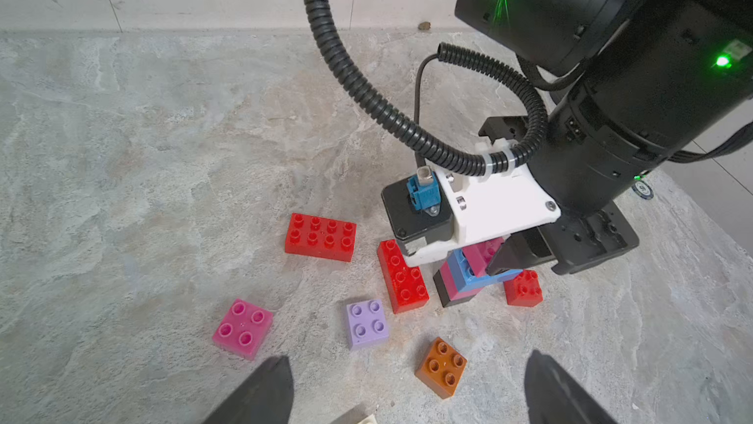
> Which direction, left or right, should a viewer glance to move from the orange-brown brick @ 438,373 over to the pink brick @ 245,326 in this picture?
left
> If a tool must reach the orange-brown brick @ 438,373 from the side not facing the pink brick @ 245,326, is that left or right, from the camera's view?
right
